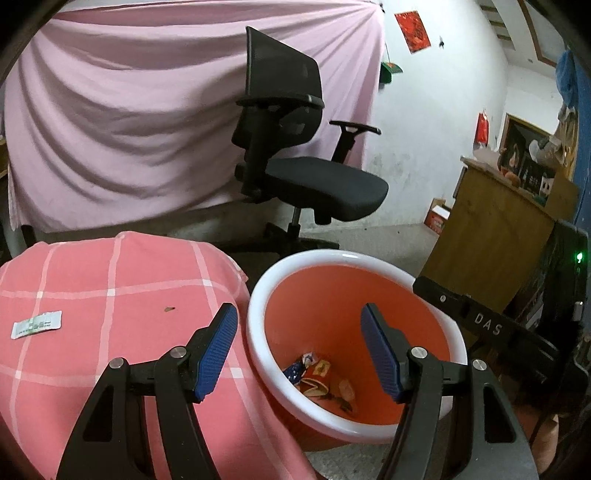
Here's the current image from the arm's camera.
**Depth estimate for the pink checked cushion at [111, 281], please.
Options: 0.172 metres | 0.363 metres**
0.172 metres

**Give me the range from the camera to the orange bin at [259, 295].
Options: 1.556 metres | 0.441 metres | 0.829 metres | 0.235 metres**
0.235 metres

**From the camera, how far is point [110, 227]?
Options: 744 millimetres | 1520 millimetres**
744 millimetres

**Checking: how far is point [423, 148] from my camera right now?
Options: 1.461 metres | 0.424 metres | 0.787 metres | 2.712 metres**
1.461 metres

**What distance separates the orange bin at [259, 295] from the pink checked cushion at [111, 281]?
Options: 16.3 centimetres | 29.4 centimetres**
16.3 centimetres

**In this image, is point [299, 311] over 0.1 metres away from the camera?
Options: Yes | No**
Yes

